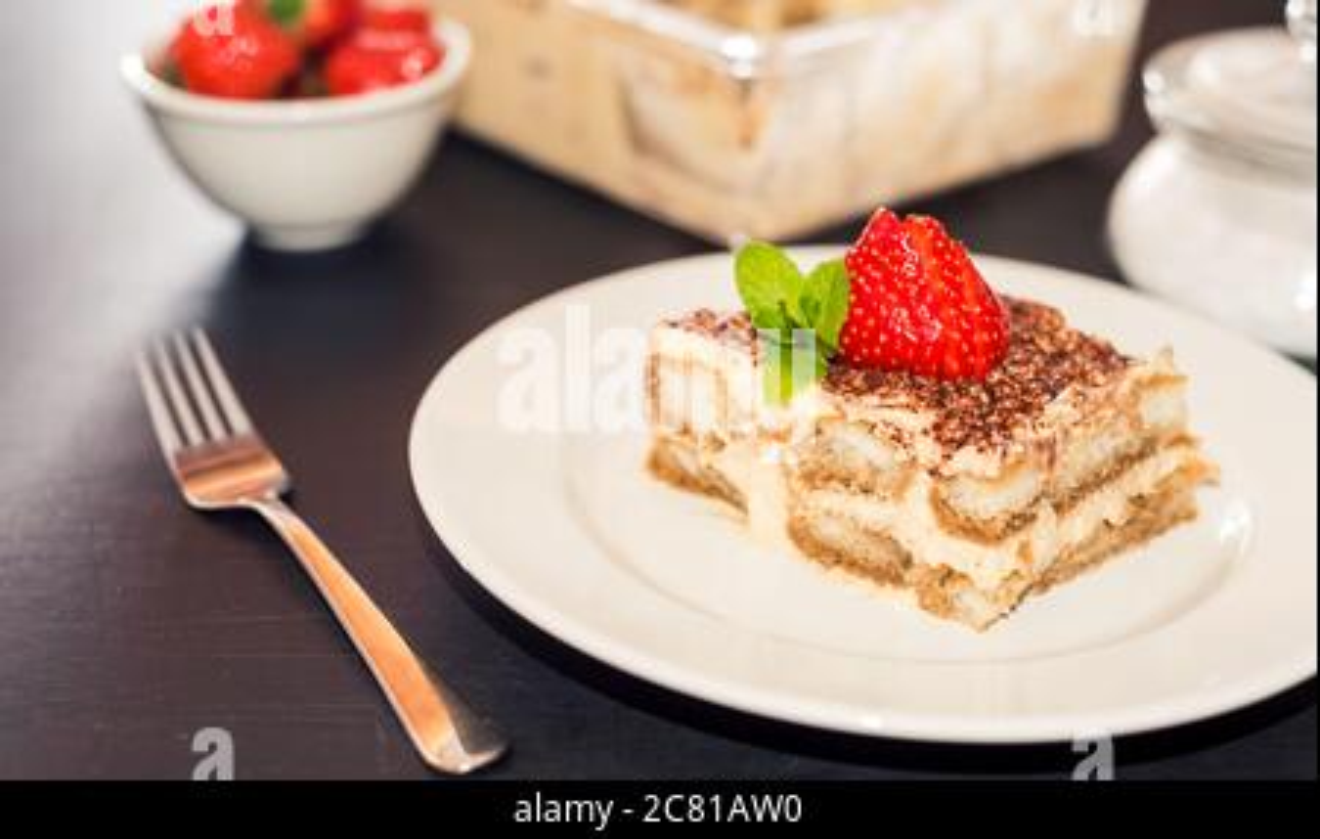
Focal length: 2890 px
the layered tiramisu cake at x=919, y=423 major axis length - 114 mm
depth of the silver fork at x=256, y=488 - 608 mm
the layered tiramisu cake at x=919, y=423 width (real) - 70 mm
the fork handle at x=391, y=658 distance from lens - 547 mm
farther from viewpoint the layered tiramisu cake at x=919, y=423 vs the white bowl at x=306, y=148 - The white bowl
